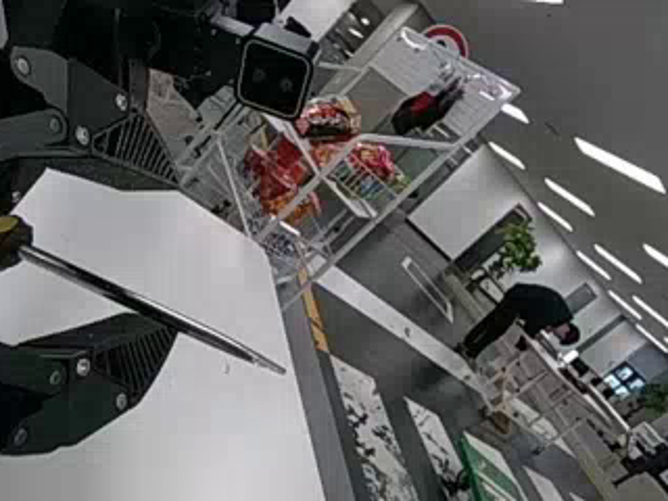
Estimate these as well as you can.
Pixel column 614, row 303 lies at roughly 7.83 metres from the camera.
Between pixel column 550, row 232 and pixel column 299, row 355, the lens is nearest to pixel column 299, row 355.
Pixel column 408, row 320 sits 4.52 metres from the camera.
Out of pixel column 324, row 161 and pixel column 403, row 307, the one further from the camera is pixel column 403, row 307.
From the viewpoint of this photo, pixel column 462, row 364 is 4.88 metres away.
